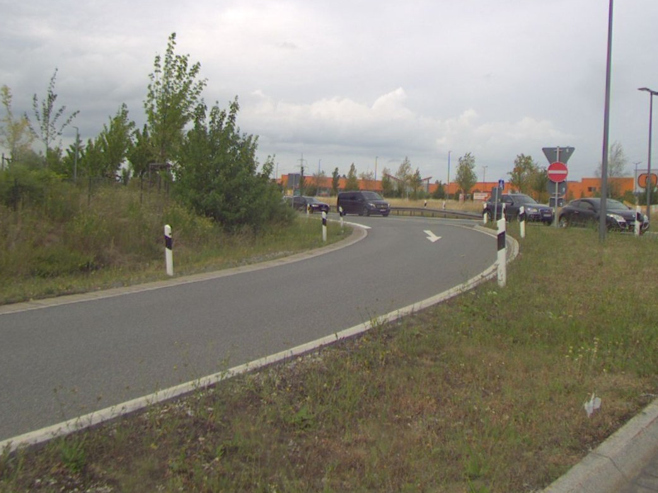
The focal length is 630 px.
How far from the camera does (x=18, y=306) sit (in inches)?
350

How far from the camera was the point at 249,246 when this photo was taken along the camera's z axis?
18449 millimetres

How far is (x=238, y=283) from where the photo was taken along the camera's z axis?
11000mm

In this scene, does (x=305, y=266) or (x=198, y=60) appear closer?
(x=305, y=266)

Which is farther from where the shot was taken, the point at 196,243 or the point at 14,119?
the point at 14,119

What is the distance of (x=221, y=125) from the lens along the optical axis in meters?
23.7

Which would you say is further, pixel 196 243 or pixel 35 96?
pixel 35 96

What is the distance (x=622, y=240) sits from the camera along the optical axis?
55.6 ft

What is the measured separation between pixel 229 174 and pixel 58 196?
748cm

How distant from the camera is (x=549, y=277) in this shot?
10.4 meters

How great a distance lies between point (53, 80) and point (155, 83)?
420 inches

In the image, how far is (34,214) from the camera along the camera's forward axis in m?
15.2

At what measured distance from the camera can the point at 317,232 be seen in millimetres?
25284

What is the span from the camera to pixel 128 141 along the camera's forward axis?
39.2 metres

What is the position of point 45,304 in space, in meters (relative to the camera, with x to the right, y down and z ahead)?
(-4.20, 0.83, 9.06)

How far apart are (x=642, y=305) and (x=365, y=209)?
38.6 meters

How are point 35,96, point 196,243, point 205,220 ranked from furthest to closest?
point 35,96
point 205,220
point 196,243

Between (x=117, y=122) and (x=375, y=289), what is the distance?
97.4ft

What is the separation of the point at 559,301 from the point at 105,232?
38.9ft

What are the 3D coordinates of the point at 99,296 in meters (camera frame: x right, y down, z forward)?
(-3.67, 0.76, 9.83)

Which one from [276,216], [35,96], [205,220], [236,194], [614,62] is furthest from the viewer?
[35,96]

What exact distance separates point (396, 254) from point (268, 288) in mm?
6357

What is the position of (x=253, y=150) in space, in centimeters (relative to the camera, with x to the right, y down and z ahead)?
(-308, -378, 2515)
